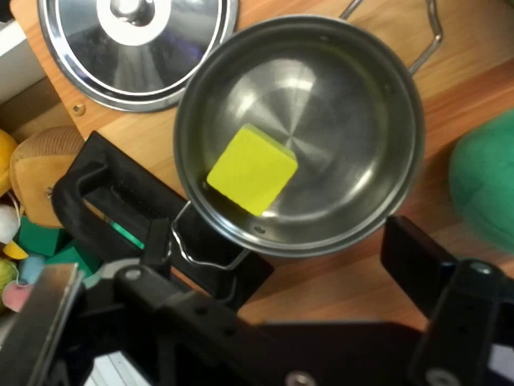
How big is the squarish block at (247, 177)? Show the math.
Actual span ~ 3.7 cm
Opposite edges: (232, 201), (274, 139)
Apparent span = sqrt((274 - 232)**2 + (201 - 139)**2) = 75 px
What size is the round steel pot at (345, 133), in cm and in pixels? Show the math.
Actual span ~ 11.1 cm
Opposite edges: (244, 246), (354, 26)
Apparent span = sqrt((354 - 244)**2 + (246 - 26)**2) = 246 px
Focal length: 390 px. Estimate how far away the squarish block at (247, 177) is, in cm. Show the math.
Distance from the camera = focal length * actual span / apparent span = 390 * 3.7 / 75 = 19.2 cm
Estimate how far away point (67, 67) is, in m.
0.211
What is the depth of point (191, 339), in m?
0.085
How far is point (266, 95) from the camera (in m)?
0.203
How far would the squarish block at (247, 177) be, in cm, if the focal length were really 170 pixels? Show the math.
Distance from the camera = focal length * actual span / apparent span = 170 * 3.7 / 75 = 8.4 cm
